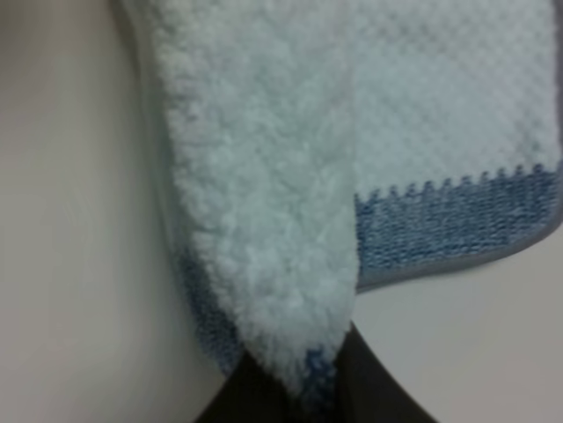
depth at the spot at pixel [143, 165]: 0.219 m.
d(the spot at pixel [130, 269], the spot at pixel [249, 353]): 0.143 m.
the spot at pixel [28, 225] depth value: 0.216 m.
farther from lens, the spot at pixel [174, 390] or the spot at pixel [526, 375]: The spot at pixel [526, 375].
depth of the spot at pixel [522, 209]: 0.221 m.
